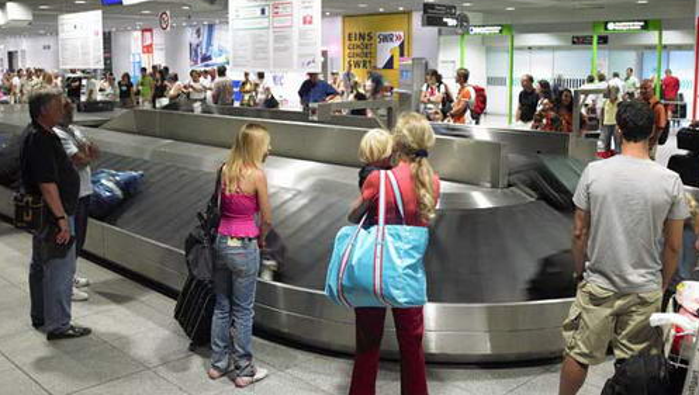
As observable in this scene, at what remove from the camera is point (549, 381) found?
450 centimetres

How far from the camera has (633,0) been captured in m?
20.6

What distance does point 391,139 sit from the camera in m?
3.79

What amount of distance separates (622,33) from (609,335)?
2259cm

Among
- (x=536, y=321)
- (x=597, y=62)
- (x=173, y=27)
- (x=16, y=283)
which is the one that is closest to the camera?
(x=536, y=321)

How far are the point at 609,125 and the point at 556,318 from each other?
938 cm

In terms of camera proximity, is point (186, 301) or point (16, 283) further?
point (16, 283)

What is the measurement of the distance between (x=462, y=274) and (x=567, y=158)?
2.71 metres

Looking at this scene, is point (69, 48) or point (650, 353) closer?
point (650, 353)

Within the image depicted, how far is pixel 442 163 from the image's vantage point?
5950 millimetres

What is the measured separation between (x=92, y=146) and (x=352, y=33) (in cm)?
2231

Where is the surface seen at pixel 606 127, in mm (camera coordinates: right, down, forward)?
(4652, -1271, 13261)

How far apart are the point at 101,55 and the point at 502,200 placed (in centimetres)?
1158

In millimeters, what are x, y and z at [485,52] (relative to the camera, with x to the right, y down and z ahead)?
(5172, -5492, 27816)

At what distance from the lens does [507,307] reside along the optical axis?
14.9ft

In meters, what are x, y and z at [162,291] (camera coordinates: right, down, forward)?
(-1.60, 0.81, 6.33)

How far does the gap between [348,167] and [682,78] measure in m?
20.8

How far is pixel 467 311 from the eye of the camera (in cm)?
455

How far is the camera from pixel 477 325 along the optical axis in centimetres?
457

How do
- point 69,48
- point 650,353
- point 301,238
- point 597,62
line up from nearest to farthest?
1. point 650,353
2. point 301,238
3. point 69,48
4. point 597,62

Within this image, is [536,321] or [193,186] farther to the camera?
[193,186]

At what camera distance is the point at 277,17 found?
1072 centimetres

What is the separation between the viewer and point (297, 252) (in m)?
5.44
